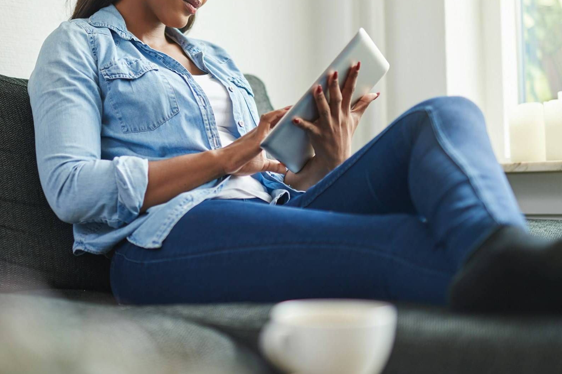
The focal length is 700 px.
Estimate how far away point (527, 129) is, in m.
1.889
